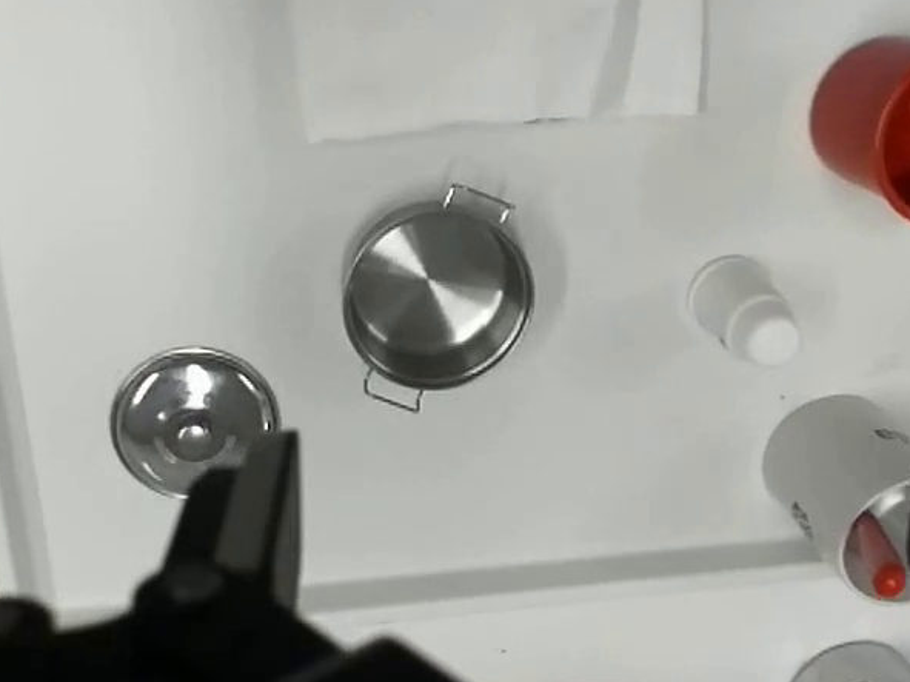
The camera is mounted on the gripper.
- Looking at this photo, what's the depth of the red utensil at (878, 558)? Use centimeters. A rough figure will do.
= 56
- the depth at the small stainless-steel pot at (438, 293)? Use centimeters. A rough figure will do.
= 61
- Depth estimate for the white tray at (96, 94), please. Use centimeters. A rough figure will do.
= 57
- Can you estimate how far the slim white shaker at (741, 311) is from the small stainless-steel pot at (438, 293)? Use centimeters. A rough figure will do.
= 16
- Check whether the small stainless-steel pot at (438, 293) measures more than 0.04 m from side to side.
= Yes
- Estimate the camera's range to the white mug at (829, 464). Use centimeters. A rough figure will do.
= 60
